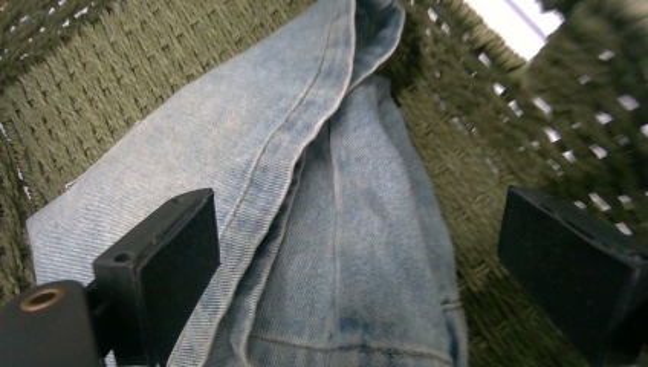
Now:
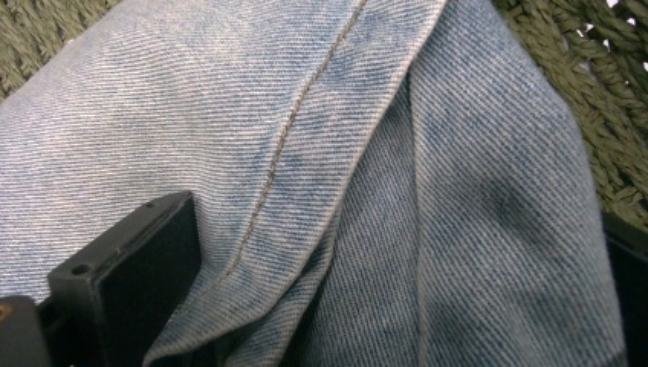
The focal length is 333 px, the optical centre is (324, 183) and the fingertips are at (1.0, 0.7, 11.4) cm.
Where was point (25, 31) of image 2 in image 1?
[98, 111]
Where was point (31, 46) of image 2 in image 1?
[102, 121]
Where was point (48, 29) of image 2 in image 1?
[114, 109]
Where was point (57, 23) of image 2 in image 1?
[120, 105]
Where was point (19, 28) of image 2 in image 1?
[94, 109]
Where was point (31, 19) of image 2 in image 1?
[102, 102]
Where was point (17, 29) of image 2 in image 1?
[93, 110]
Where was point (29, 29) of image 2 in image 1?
[101, 109]
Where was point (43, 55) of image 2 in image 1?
[110, 126]
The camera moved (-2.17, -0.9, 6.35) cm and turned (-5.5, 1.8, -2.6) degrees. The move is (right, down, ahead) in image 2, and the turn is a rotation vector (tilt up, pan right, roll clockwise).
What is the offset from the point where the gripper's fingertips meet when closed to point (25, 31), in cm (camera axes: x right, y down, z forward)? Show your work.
Same point in image 1: (98, 111)
Lens distortion: small
Without the rotation = (98, 111) rotated by (5.5, -1.8, 2.6) degrees = (80, 64)
Parallax in x = 80 - 25 = 55 px
Pixels from centre = 80 - 324 = -244 px
Depth = (focal length * move right - pixels from centre * move ahead) / parallax = (333 * (-2.17) - (-244) * 6.35) / 55 = (-722.61 - (-1549.4)) / 55 = 826.79 / 55 = 15.0 cm
Right of the camera = (x - centre x) * depth / focal length = (25 - 324) * 15.0 / 333 = -13.5 cm
Down from the camera = (y - centre y) * depth / focal length = (31 - 183) * 15.0 / 333 = -6.8 cm
From the fingertips = (right, down, depth) - fingertips = (-13.5, -6.8, 15.0) - (1.0, 0.7, 11.4) = (-14.5, -7.5, 3.6) cm
Between the fingers? no
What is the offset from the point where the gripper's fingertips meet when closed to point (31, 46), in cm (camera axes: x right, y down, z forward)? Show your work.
Same point in image 1: (102, 121)
Lens distortion: small
Without the rotation = (102, 121) rotated by (5.5, -1.8, 2.6) degrees = (85, 75)
Parallax in x = 85 - 31 = 54 px
Pixels from centre = 85 - 324 = -239 px
Depth = (focal length * move right - pixels from centre * move ahead) / parallax = (333 * (-2.17) - (-239) * 6.35) / 54 = (-722.61 - (-1517.65)) / 54 = 795.04 / 54 = 14.7 cm
Right of the camera: about -13.1 cm
Down from the camera: about -6.2 cm
From the fingertips = (right, down, depth) - fingertips = (-13.1, -6.2, 14.7) - (1.0, 0.7, 11.4) = (-14.1, -6.9, 3.3) cm
Between the fingers? no
